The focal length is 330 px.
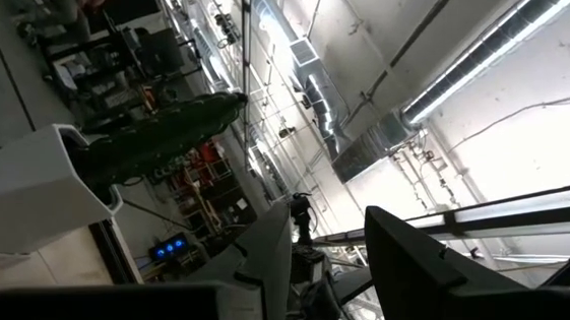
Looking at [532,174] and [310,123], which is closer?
[532,174]

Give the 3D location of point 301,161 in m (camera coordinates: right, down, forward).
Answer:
(0.302, 0.018, 5.927)

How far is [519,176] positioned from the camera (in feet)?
8.534

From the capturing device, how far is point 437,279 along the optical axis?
0.061 meters

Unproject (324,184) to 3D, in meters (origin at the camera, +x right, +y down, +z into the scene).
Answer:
(0.683, 0.415, 5.591)

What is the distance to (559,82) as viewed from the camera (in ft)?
6.862

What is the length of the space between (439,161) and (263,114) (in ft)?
10.858

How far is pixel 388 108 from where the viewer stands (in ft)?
12.208

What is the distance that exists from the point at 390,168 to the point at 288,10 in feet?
8.948

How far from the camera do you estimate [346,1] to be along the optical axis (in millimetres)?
3609

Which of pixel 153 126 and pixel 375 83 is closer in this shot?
pixel 153 126

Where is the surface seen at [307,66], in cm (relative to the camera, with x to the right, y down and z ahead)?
(30.2, -123.6, 434.8)

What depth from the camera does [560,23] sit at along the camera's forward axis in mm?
1954

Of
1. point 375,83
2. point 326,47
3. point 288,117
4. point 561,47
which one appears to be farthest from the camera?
point 288,117

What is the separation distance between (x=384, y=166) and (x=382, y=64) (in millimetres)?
1242

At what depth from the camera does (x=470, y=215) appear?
235.2 centimetres

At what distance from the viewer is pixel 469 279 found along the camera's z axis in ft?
0.196

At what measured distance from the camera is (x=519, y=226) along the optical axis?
1960 mm

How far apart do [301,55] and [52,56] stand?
10.203ft

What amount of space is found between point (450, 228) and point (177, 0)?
5568mm

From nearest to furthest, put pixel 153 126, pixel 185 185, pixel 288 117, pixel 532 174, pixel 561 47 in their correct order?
pixel 153 126 < pixel 561 47 < pixel 532 174 < pixel 185 185 < pixel 288 117

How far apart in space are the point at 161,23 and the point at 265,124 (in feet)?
7.614

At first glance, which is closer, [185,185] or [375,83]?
[375,83]
